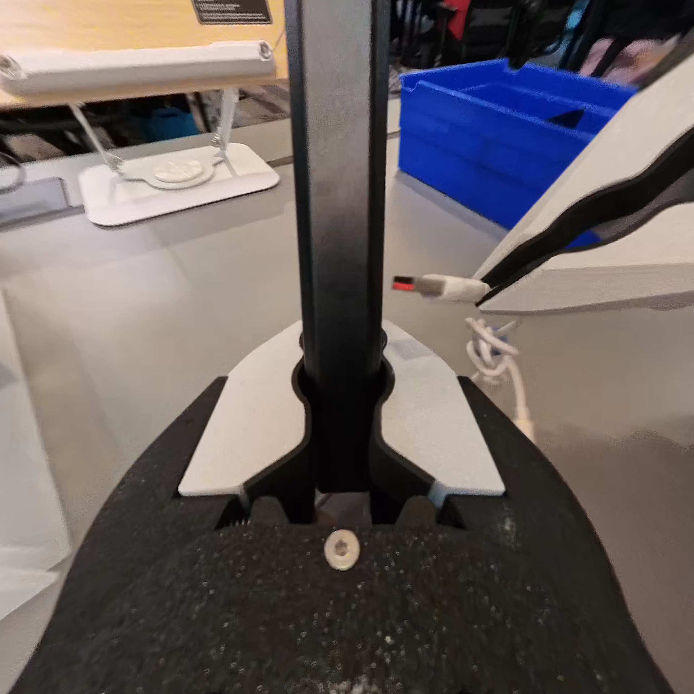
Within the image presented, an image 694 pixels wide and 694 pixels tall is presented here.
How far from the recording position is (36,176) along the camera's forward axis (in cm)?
38.6

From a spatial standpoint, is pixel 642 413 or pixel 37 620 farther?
pixel 642 413

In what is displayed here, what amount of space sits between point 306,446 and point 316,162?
0.224 ft

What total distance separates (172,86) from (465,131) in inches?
11.37

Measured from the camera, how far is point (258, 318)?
0.247m

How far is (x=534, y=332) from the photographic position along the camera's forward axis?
0.818 ft

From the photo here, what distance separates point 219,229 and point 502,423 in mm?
345

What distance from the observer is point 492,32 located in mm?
2136

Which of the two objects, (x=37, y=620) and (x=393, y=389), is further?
(x=37, y=620)

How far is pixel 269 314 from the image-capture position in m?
0.251

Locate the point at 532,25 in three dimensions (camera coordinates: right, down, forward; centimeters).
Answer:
(147.1, -255.7, 231.3)

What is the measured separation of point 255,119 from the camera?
8.273 ft

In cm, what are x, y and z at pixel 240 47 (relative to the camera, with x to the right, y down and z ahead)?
(-9.5, -26.7, 25.9)

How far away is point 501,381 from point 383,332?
0.462 feet

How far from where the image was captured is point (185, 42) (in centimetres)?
25.7

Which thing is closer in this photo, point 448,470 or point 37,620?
point 448,470

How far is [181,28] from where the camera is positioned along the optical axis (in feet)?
0.829

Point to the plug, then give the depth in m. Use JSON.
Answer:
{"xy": [435, 288], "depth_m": 0.092}
